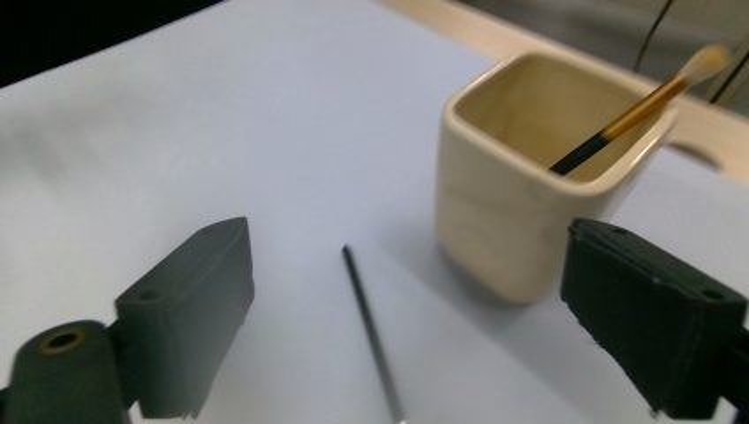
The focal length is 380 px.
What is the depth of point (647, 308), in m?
0.071
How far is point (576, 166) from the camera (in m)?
0.191
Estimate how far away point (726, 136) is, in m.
0.326
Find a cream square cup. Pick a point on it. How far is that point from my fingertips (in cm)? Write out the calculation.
Where the fingertips would meet: pixel (404, 240), depth ≈ 11.2 cm
Cream square cup: pixel (544, 99), depth ≈ 21.2 cm
Ahead = object depth - fingertip depth = 21.2 - 11.2 = 10.0 cm
Right of the fingertips ≈ 8.7 cm
Down from the fingertips ≈ -7.1 cm
Straight-line distance = √(ahead² + right² + down²) = √(10.0² + 8.7² + (-7.1)²) = 15.0 cm
